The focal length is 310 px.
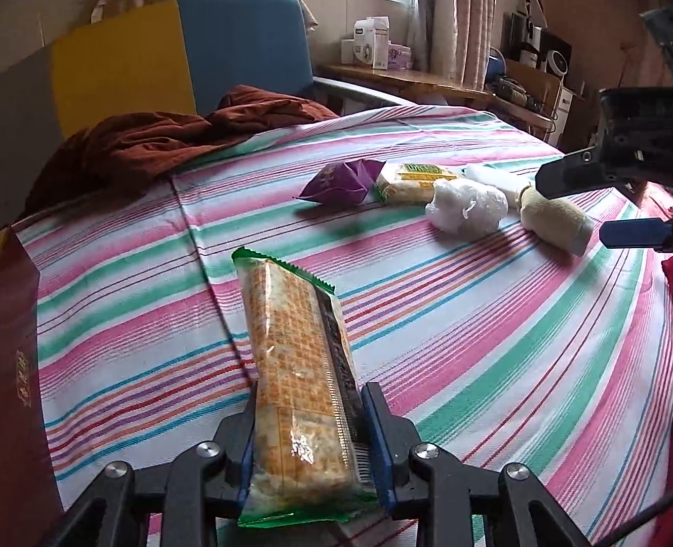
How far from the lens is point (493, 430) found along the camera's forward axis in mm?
112

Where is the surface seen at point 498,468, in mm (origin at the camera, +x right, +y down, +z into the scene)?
(70, 78, 98)

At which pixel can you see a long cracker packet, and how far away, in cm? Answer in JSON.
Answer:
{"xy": [298, 377], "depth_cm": 9.2}

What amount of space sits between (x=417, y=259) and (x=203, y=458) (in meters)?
0.170

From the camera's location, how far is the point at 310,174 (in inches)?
11.24

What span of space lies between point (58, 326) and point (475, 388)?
0.245 meters

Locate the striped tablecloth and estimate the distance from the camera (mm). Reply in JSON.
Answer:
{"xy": [494, 361], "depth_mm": 141}

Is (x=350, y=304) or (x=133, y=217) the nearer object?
(x=350, y=304)

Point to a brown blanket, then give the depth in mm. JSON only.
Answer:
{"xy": [154, 143], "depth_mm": 255}

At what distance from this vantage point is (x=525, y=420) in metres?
0.115

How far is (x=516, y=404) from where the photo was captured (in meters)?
0.122

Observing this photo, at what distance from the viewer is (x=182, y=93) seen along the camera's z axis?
2.182 ft

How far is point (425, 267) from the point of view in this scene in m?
0.194

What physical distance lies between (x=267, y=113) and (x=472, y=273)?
0.298 metres

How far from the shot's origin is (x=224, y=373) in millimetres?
127

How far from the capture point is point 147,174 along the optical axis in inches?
8.98

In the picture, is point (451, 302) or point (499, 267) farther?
point (499, 267)

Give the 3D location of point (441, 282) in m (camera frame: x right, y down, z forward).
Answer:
(0.065, 0.004, 0.183)

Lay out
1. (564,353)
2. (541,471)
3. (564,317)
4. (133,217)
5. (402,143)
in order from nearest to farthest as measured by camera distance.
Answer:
(541,471)
(564,353)
(564,317)
(133,217)
(402,143)

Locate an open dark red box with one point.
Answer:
(7, 361)

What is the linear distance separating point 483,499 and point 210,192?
0.276 m
